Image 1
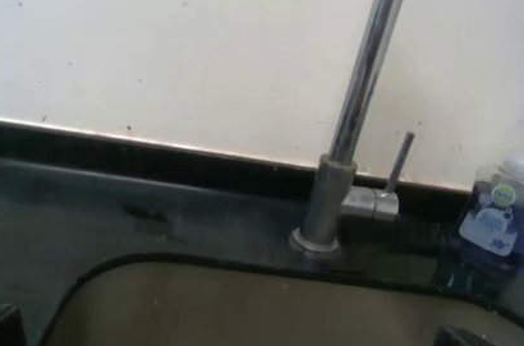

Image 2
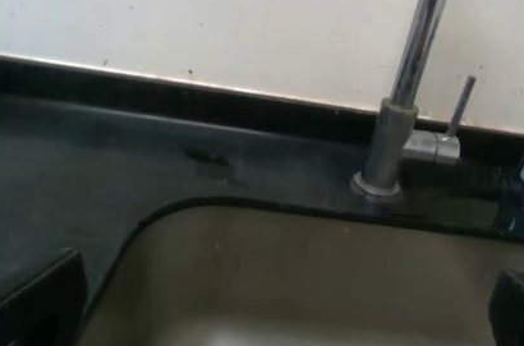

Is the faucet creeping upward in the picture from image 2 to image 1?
No
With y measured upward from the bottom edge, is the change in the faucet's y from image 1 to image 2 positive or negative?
Positive
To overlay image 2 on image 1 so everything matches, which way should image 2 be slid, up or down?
Down
